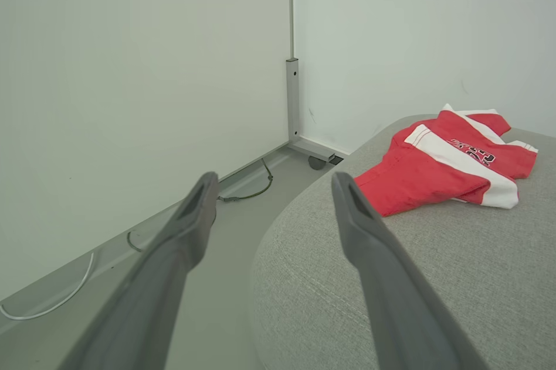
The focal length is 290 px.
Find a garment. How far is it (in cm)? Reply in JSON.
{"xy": [448, 161], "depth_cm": 33.6}
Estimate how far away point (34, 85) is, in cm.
48.5
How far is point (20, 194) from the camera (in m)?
0.518
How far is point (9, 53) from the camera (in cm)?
44.7
